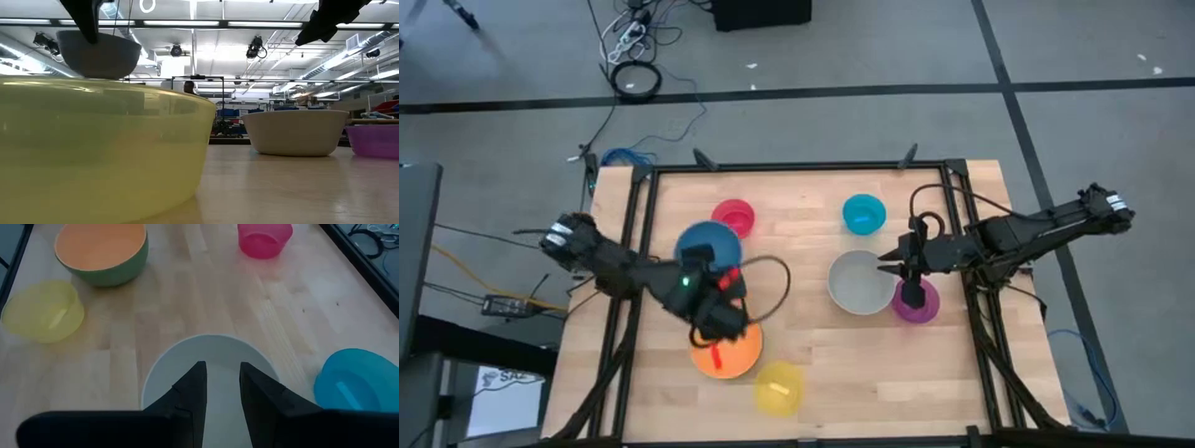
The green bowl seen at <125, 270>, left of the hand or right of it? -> Left
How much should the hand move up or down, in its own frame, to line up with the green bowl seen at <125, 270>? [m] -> Up 0.040 m
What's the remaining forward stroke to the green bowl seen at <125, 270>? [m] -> 0.295 m
